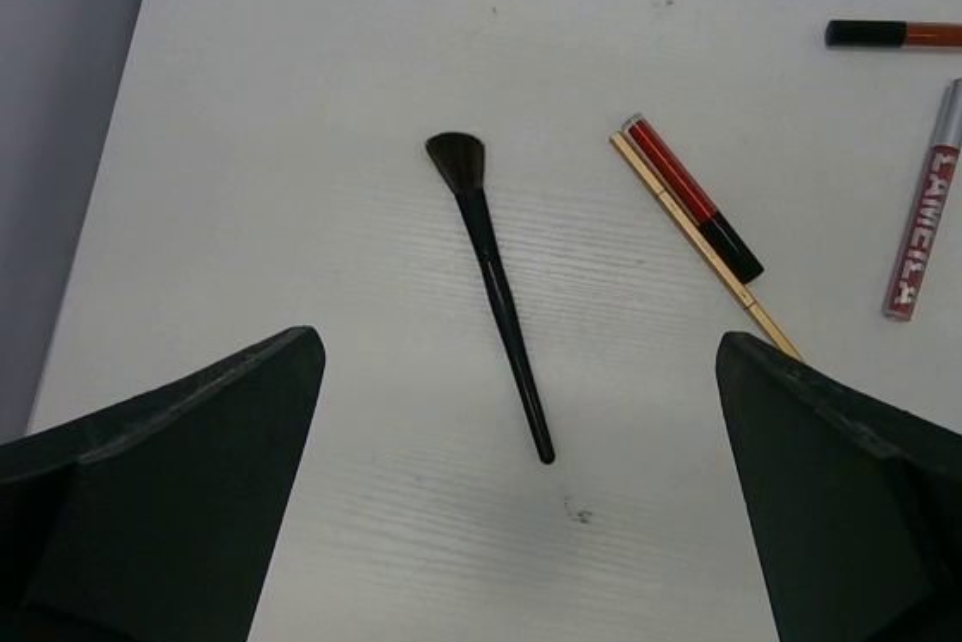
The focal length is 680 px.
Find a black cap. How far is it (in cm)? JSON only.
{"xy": [844, 31], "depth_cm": 35.0}
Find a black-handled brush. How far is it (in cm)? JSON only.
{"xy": [456, 152], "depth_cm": 34.4}
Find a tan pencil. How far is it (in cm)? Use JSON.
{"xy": [651, 181], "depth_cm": 34.6}
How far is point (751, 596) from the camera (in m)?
0.324
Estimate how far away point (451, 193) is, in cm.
35.1
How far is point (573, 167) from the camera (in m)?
0.352
